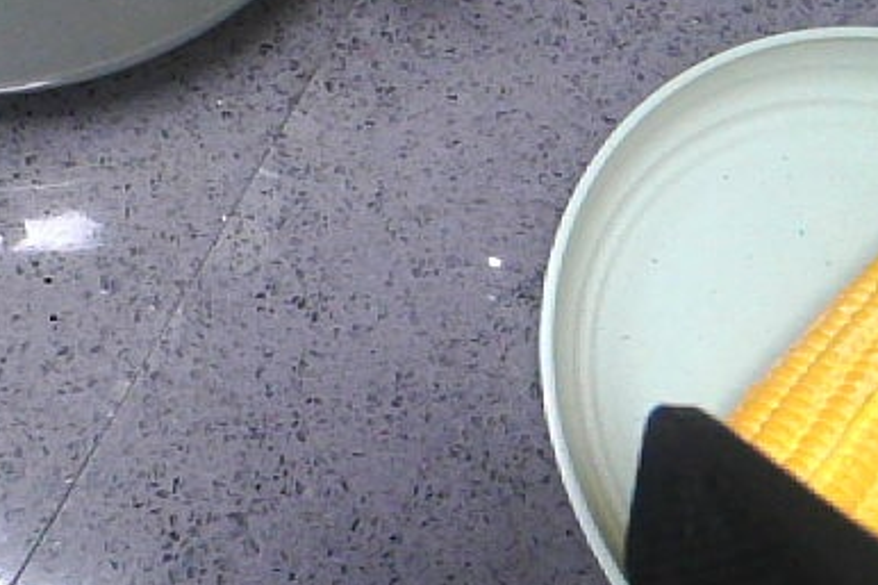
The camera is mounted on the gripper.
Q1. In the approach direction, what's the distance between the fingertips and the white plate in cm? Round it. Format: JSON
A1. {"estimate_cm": 20}

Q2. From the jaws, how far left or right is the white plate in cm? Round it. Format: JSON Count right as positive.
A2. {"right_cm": 13}

